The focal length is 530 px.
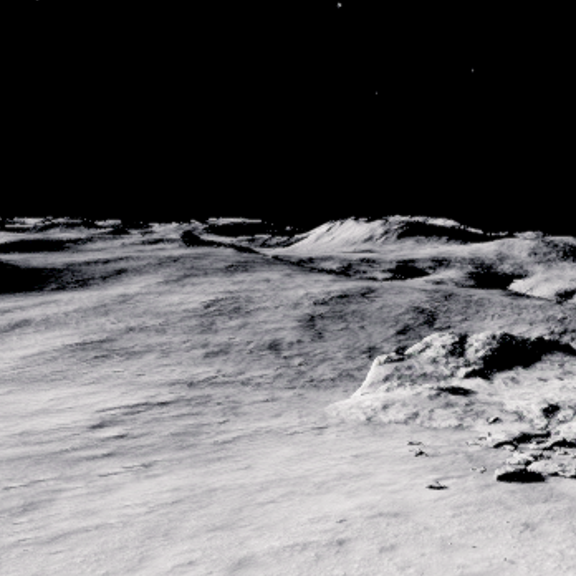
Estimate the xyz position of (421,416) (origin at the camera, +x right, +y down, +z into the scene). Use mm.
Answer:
(7806, 7652, 29823)

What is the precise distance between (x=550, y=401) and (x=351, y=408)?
12375 mm

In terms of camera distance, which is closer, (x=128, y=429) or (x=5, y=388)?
(x=128, y=429)

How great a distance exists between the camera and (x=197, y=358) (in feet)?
186

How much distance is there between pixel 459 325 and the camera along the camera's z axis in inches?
2967

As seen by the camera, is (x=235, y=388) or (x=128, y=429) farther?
(x=235, y=388)

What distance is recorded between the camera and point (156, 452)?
71.5ft

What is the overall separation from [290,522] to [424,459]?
8.61 meters

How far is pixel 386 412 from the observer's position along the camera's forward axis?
30.9 meters

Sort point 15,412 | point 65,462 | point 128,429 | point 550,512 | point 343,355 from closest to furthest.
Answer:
point 550,512 → point 65,462 → point 128,429 → point 15,412 → point 343,355

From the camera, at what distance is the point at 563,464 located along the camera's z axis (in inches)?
605

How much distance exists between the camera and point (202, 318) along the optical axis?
265 feet

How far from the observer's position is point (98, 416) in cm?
3112

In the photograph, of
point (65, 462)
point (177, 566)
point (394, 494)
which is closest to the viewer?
point (177, 566)

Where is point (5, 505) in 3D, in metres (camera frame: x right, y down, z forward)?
(-8.28, 6.47, 15.09)

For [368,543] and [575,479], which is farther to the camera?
[575,479]

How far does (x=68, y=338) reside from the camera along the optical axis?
230 feet

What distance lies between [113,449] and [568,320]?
7359cm

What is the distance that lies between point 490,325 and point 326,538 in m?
70.2

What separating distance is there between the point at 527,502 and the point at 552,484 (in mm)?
2248

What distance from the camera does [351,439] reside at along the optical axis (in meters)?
24.1

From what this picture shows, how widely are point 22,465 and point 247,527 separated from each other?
40.9ft

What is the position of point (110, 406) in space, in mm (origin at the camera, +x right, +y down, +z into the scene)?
(-11633, 8004, 34461)
